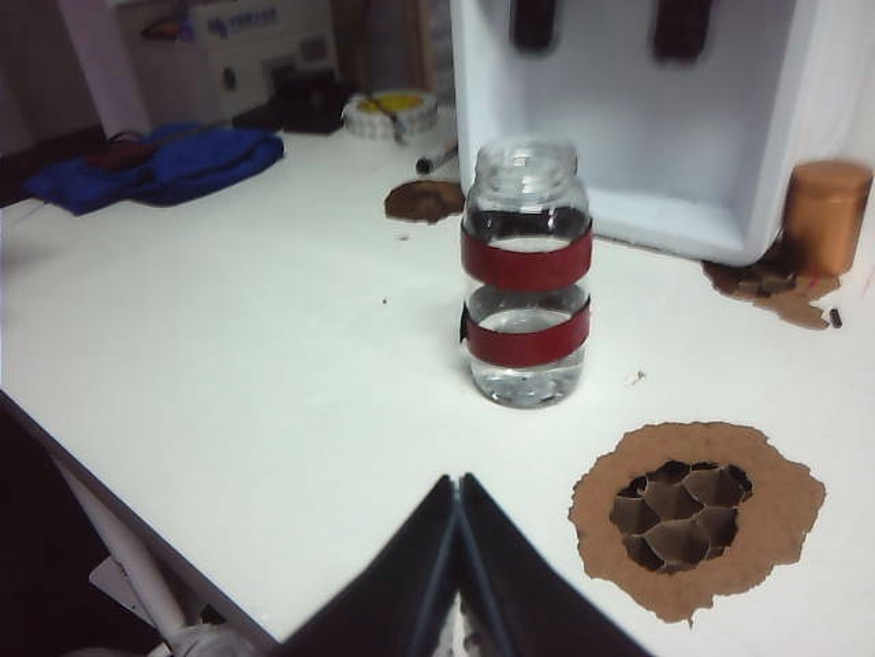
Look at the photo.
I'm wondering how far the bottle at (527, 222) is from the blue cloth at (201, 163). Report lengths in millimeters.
approx 482 millimeters
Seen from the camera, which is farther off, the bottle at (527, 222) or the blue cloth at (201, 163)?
The blue cloth sits farther back.
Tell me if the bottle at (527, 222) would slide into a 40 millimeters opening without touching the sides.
no
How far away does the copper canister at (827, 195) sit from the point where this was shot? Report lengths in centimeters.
About 40 centimeters from the camera.
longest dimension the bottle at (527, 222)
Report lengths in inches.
My estimate is 6 inches.
